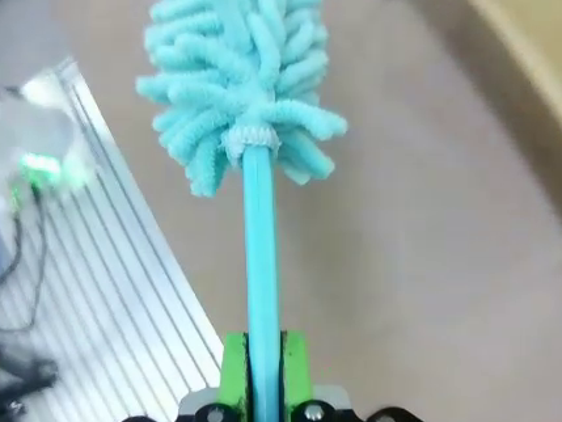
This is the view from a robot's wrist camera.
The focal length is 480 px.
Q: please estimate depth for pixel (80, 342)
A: 738 mm
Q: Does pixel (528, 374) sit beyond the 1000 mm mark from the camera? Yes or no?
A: No
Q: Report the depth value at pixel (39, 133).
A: 688 mm
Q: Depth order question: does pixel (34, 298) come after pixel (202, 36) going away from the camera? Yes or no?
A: Yes
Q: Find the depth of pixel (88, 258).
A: 739 mm
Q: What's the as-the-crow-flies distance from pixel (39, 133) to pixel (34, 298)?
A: 294 mm
